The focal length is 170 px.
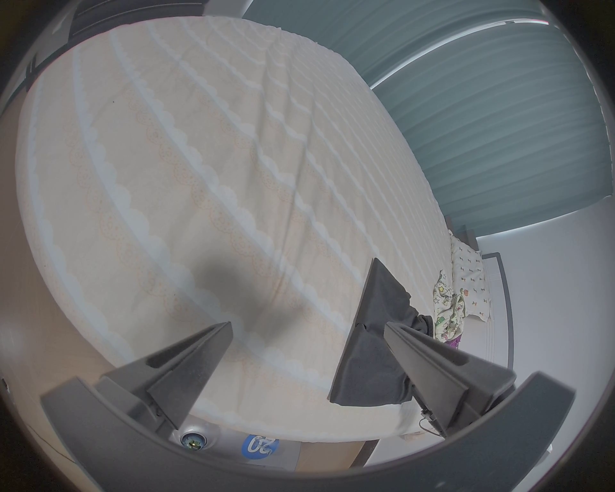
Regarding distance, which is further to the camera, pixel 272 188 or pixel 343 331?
pixel 343 331

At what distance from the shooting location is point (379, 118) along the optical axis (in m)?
0.604

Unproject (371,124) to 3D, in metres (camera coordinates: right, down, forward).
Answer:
(0.229, -0.431, 0.484)

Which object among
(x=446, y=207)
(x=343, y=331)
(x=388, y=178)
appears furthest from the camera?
(x=446, y=207)

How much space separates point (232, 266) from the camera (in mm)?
138

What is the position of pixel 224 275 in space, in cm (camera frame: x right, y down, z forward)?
(-7.0, 2.5, 13.2)

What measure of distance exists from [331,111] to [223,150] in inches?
11.91

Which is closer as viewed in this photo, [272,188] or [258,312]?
[258,312]

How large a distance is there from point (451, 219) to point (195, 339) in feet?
7.000

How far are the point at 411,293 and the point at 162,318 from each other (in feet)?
1.567

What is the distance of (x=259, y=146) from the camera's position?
179 millimetres

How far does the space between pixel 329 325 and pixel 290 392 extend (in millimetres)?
89

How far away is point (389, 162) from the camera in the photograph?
48.1 cm

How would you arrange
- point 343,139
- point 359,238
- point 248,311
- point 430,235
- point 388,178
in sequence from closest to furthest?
point 248,311 → point 359,238 → point 343,139 → point 388,178 → point 430,235

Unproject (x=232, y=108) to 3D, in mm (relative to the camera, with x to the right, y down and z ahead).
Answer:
(-94, -176, 164)

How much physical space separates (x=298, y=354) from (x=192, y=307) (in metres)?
0.114

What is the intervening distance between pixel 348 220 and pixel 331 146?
5.81 inches

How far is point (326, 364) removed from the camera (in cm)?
17.4

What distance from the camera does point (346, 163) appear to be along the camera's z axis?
295mm

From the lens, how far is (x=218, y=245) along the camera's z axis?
134 mm

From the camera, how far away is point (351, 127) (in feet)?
1.194

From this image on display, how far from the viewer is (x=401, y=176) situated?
533mm

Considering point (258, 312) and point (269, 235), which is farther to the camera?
point (269, 235)
